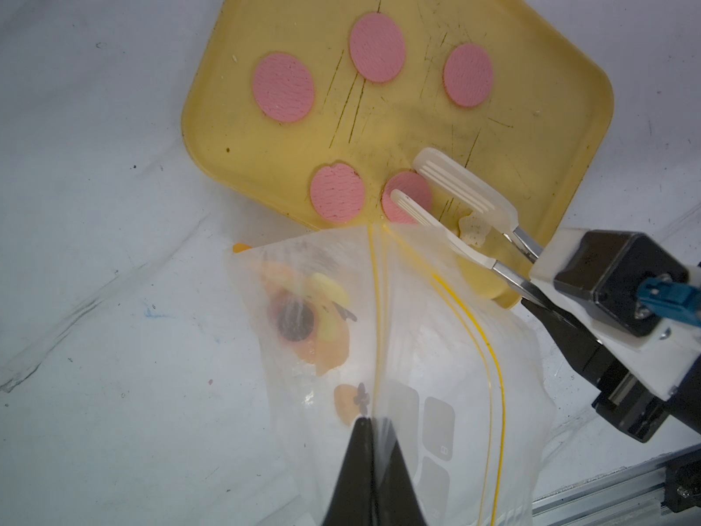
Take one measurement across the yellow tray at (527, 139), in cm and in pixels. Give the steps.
Actual size ≈ 34.1 cm
Edges: (187, 99), (606, 127)
Size in pixels = √((606 − 187)² + (127 − 99)²) = 420 px
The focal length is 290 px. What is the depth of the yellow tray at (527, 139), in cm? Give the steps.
Depth = focal length × actual size / size in pixels = 290 × 34.1 / 420 = 23.5 cm
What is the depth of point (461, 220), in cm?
25.6
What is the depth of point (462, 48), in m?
0.23
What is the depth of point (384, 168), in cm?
23.6
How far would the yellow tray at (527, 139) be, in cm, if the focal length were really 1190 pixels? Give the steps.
Depth = focal length × actual size / size in pixels = 1190 × 34.1 / 420 = 96.6 cm
